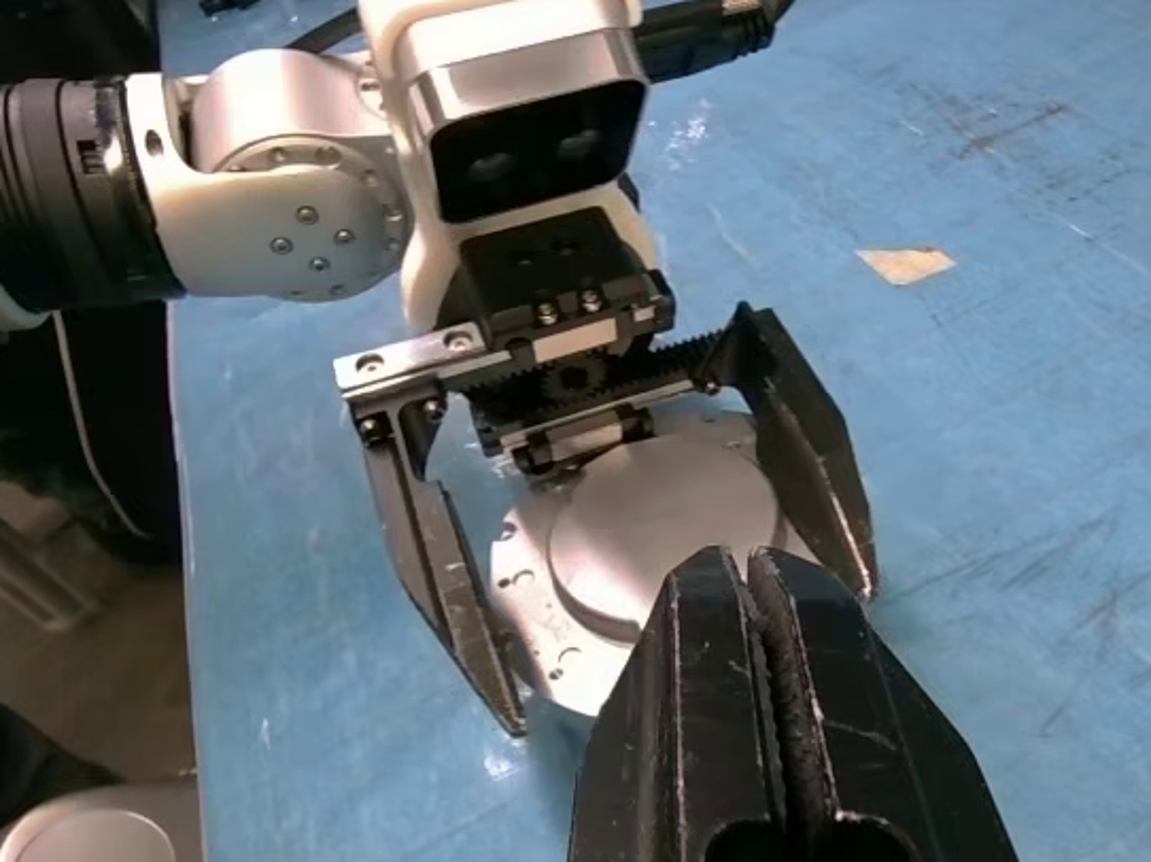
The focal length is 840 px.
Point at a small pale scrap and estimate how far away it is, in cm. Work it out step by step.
Pixel: (897, 266)
Edges: (874, 268), (955, 264)
Apparent size = √((955 − 874)² + (268 − 264)²) = 81 px
Real size ≈ 2.8 cm
Depth = focal length × real size ÷ apparent size = 840 × 2.8 ÷ 81 = 29.0 cm
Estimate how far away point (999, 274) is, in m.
0.29
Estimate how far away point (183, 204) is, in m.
0.21
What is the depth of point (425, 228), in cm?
18.5
